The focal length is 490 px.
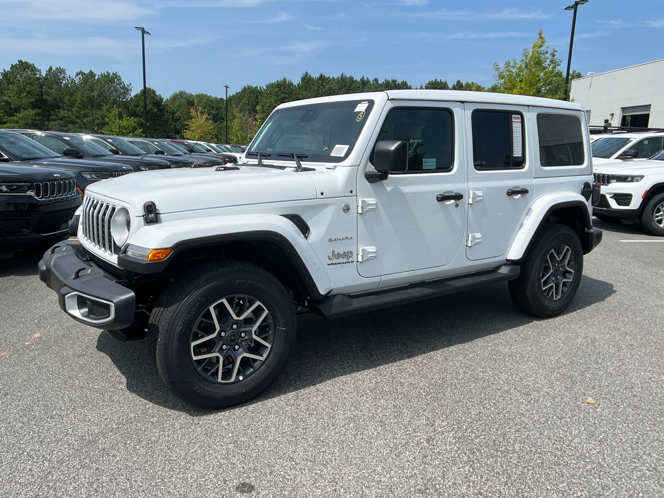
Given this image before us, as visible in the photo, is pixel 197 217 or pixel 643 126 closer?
pixel 197 217

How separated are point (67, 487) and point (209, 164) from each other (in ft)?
34.3

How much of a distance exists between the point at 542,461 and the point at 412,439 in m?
0.68

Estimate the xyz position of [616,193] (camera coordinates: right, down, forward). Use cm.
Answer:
(552, -107, 955)

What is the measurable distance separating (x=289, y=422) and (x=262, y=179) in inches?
58.9

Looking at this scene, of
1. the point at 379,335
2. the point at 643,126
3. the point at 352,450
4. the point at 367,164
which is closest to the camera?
the point at 352,450

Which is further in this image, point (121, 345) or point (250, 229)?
point (121, 345)

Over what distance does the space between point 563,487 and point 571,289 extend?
2823 millimetres

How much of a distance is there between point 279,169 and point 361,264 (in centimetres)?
95

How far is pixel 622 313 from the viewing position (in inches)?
196

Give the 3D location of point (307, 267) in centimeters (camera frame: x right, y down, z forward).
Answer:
(-16, 12, 315)

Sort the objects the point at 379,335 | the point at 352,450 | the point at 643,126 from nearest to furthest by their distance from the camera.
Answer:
the point at 352,450
the point at 379,335
the point at 643,126

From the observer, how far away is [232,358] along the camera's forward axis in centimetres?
305

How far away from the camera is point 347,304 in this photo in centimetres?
336

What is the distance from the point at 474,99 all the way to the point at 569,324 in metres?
2.30

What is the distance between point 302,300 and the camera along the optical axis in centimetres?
347

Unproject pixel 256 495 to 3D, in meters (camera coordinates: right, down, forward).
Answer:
(-0.36, 1.17, 2.33)

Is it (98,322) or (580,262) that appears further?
(580,262)

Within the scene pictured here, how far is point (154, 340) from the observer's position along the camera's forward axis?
2830 mm

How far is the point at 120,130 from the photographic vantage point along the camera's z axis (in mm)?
48031

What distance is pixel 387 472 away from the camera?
2.50 meters

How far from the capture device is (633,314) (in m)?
4.96

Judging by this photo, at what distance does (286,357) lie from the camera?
10.6 feet
